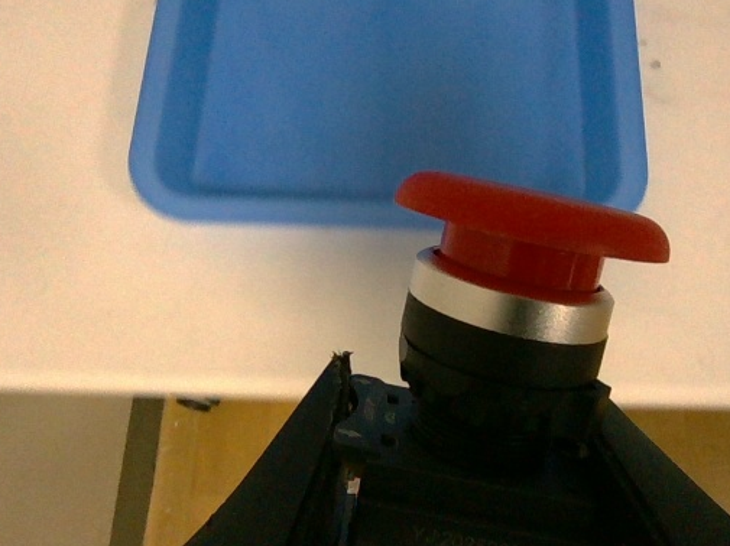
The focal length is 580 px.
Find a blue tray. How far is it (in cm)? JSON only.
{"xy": [395, 101], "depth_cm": 33.2}
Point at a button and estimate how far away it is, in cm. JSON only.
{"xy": [526, 275], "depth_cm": 7.6}
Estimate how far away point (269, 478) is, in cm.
7.2
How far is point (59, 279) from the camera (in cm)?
31.0
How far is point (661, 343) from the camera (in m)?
0.296
